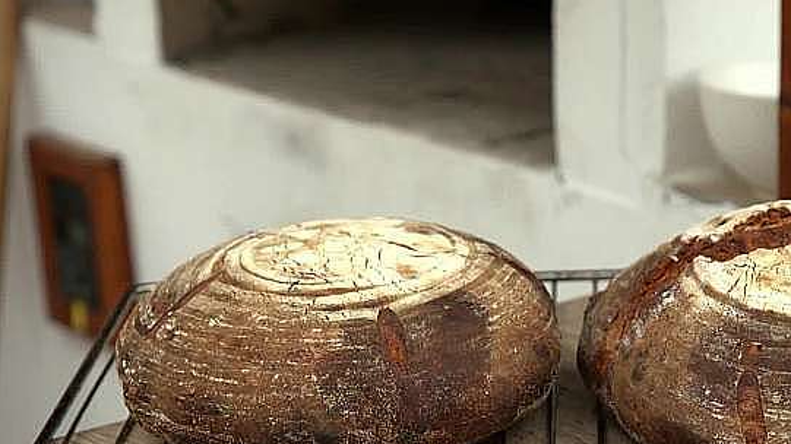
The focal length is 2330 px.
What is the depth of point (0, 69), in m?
2.277
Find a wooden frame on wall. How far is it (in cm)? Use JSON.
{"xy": [79, 231], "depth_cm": 229.6}
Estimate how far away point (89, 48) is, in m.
2.199
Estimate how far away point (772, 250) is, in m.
1.147
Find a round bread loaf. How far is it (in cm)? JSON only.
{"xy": [339, 345], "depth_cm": 109.8}
